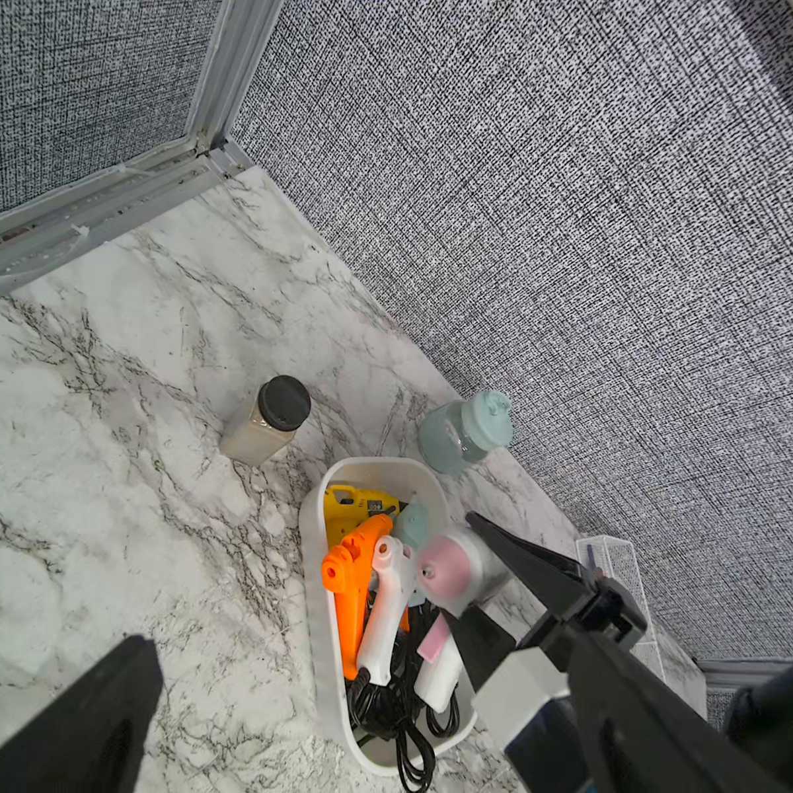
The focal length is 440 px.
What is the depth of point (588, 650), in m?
0.085
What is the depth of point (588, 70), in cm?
42.9
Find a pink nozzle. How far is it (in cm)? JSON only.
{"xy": [447, 570], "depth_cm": 25.5}
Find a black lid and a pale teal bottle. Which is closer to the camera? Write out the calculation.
Black lid: at (285, 401), depth ~ 36.3 cm
Pale teal bottle: at (461, 433), depth ~ 52.7 cm
Depths: 36.3 < 52.7
Closer to the camera: black lid
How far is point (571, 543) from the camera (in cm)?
70.3
